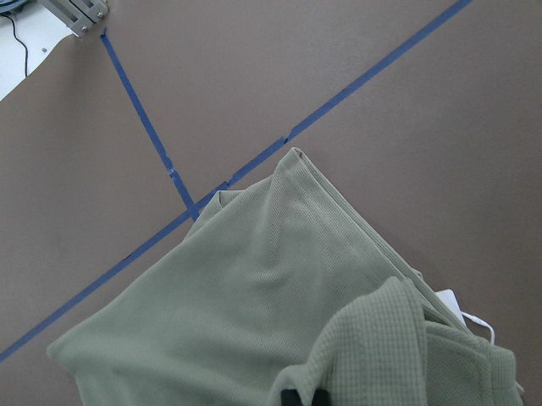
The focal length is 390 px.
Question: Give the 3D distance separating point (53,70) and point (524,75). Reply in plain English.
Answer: It comes to 63.1 cm.

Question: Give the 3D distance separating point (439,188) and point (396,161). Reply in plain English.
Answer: It comes to 4.4 cm.

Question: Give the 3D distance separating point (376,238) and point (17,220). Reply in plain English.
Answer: It comes to 48.1 cm.

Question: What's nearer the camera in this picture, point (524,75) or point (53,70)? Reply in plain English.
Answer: The closer one is point (524,75).

